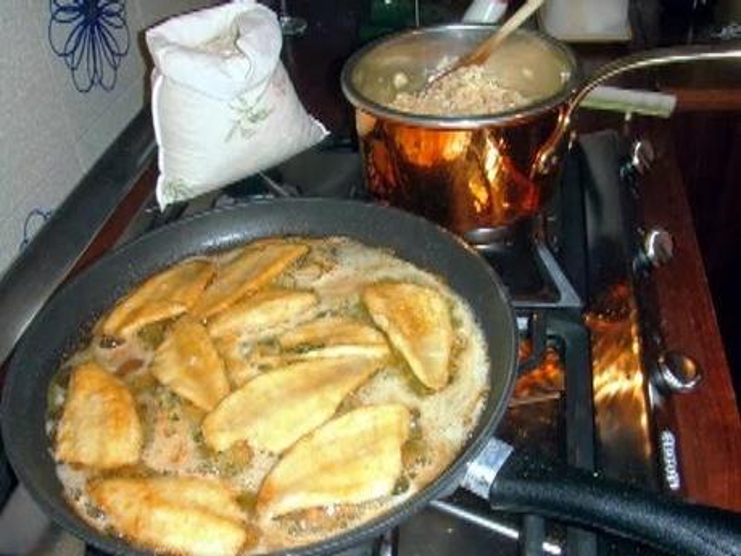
Input: Can you estimate how wide the fish fillet at 285,403 actually is? Tell me briefly.
Output: The fish fillet at 285,403 is roughly 5.0 centimeters across.
Input: Can you estimate how wide the stove knob at 677,373 actually is? Tell me briefly.
Output: The stove knob at 677,373 is approximately 3.4 centimeters in width.
Input: What length does the pot rim at 459,120 have? Tell me briefly.
Output: Taking its longest dimension, the pot rim at 459,120 measures about 18.6 centimeters.
Input: how long the fish fillet at 285,403 is? Tell me briefly.
Output: The longest visible dimension of the fish fillet at 285,403 is 13.4 centimeters.
Input: distance camera the pot rim at 459,120
Tell me briefly.
Output: From the viewpoint of this photo, the pot rim at 459,120 is 88.2 centimeters away.
